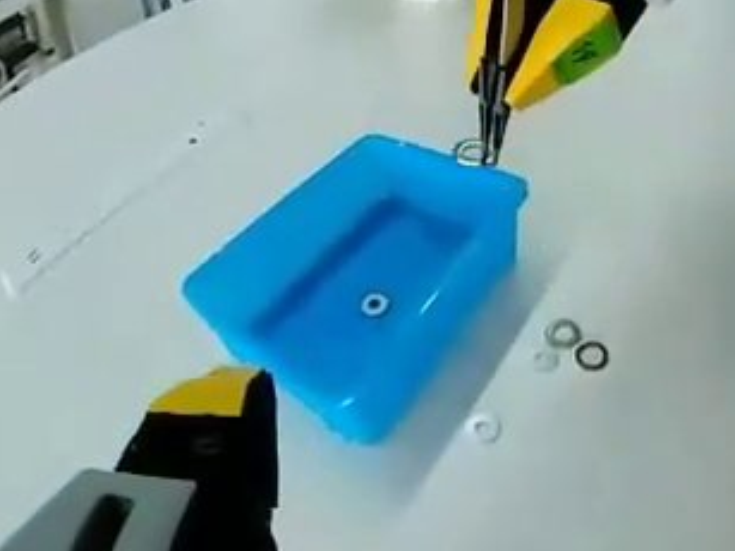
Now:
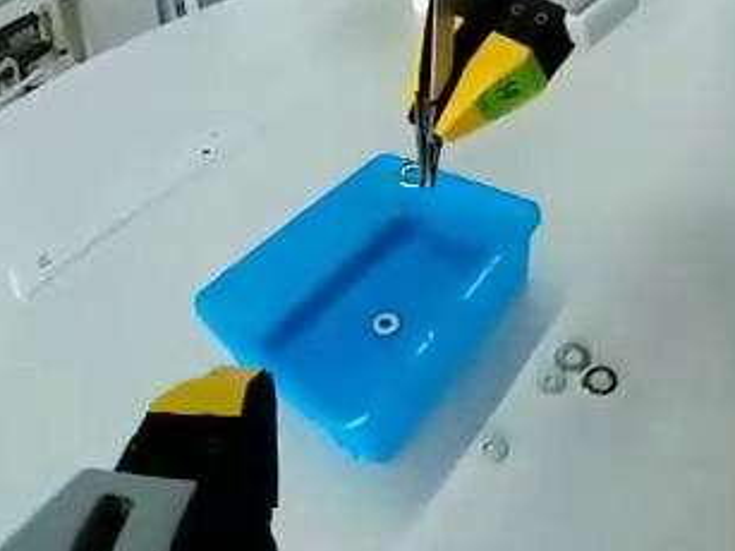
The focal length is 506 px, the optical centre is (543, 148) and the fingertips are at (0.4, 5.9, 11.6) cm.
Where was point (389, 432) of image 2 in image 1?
[380, 413]
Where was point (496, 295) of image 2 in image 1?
[484, 273]
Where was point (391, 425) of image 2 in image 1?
[382, 405]
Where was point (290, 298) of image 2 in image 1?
[278, 281]
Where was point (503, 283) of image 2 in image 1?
[492, 261]
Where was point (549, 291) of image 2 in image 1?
[538, 267]
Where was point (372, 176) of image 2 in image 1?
[358, 157]
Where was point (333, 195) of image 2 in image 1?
[319, 177]
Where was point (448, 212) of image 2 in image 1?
[436, 191]
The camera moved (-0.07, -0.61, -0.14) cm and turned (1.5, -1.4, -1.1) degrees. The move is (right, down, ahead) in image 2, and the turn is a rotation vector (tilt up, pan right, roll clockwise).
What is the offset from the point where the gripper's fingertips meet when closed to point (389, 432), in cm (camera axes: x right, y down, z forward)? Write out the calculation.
In image 1: (380, 413)
Lens distortion: too large to triangulate
Estimated depth ≈ 19.2 cm
Right of the camera ≈ -6.9 cm
Down from the camera ≈ 12.6 cm
From the fingertips = (right, down, depth) - fingertips = (-6.9, 12.6, 19.2) - (0.4, 5.9, 11.6) = (-7.3, 6.7, 7.6) cm
Between the fingers? no
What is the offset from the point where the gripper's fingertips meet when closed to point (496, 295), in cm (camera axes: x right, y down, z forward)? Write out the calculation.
In image 1: (484, 273)
Lens distortion: small
Without the rotation = (484, 273) rotated by (-1.5, 1.4, 1.1) degrees = (494, 286)
Disparity in y = 286 - 295 = -9 px, too small to triangulate
Estimated depth ≈ 26.3 cm
Right of the camera ≈ -2.5 cm
Down from the camera ≈ 7.9 cm
From the fingertips = (right, down, depth) - fingertips = (-2.5, 7.9, 26.3) - (0.4, 5.9, 11.6) = (-2.9, 2.0, 14.7) cm
Between the fingers? no
